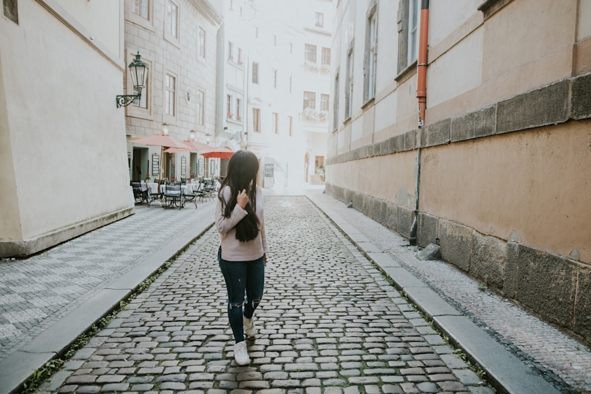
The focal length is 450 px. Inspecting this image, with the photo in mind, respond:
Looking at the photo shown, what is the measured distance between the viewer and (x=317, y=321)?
4743mm

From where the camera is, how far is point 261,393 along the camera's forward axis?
322 cm

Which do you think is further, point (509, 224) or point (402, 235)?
point (402, 235)

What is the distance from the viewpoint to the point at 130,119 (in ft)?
61.7

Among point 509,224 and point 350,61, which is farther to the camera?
point 350,61

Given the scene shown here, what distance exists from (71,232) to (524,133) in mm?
8048

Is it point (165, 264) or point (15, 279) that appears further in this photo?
point (165, 264)

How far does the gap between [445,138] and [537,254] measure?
3256 mm

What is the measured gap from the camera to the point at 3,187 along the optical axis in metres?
7.09

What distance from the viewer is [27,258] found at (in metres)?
7.13

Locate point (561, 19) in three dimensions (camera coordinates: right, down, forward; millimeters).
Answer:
(2620, -1753, 4431)

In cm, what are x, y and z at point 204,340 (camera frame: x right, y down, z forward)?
(-83, 132, 418)

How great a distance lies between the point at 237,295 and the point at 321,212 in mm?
12593

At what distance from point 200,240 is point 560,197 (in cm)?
733

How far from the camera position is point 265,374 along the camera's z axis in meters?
3.52

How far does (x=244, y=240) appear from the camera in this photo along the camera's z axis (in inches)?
145

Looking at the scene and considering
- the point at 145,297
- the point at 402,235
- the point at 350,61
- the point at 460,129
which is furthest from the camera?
the point at 350,61

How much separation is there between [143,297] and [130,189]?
8.50 meters

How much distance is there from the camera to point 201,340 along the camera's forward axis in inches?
165

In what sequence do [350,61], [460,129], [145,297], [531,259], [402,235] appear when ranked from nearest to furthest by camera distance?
1. [531,259]
2. [145,297]
3. [460,129]
4. [402,235]
5. [350,61]

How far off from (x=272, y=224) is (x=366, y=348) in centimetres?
870

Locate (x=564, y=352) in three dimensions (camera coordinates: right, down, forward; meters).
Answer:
(2.22, 1.28, 3.66)

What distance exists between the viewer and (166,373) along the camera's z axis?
353 cm
